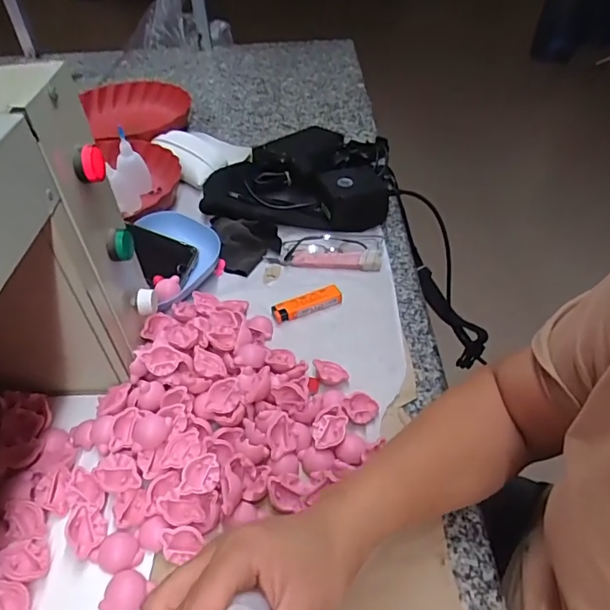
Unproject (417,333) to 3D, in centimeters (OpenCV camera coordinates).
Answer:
(12.3, 3.1, 52.5)

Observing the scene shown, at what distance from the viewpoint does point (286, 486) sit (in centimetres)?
39.5

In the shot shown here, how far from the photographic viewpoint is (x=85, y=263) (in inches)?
14.84

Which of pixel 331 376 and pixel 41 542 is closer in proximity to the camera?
pixel 41 542

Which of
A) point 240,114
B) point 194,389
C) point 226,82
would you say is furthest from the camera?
point 226,82

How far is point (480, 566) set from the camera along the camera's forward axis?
1.184 ft

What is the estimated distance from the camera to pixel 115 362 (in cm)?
43.9

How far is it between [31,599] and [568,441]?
0.372m

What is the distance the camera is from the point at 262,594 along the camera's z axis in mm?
236

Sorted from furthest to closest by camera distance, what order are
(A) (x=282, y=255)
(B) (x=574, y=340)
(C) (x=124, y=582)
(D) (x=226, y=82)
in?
1. (D) (x=226, y=82)
2. (A) (x=282, y=255)
3. (C) (x=124, y=582)
4. (B) (x=574, y=340)

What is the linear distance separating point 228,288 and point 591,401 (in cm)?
40.8

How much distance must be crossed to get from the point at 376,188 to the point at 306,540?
1.553 feet

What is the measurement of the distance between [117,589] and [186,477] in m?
0.086

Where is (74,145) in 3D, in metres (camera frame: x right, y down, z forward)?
(-0.172, -0.119, 0.360)

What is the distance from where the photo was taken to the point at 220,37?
4.784ft

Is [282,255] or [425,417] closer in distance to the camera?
[425,417]

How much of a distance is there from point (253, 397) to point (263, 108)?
73.4 centimetres

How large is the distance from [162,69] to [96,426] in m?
1.071

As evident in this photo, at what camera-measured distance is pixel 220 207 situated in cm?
66.2

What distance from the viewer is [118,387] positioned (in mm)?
455

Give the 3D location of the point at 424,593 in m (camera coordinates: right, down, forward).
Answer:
(0.087, 0.210, 0.351)

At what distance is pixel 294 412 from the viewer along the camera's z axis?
44.2 cm

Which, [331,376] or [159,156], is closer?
[331,376]
